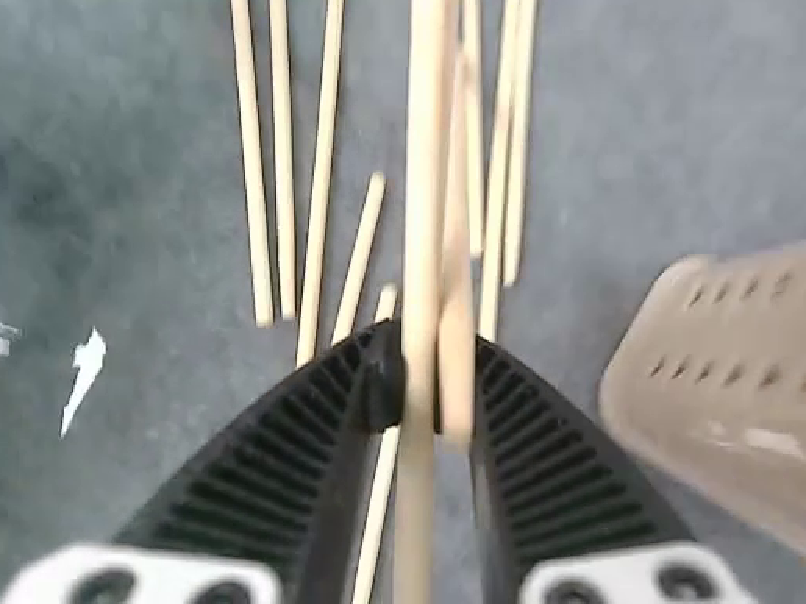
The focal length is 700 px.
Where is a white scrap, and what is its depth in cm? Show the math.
Position in the image: (88, 358)
Endpoints: (68, 428), (96, 330)
Span in the image = sqrt((96 - 68)**2 + (428 - 330)**2) = 102 px
Actual span ~ 3.2 cm
Depth = focal length * actual span / span in the image = 700 * 3.2 / 102 = 22.0 cm
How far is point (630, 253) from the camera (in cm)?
26.5
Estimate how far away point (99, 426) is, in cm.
22.9
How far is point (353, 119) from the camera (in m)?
0.257
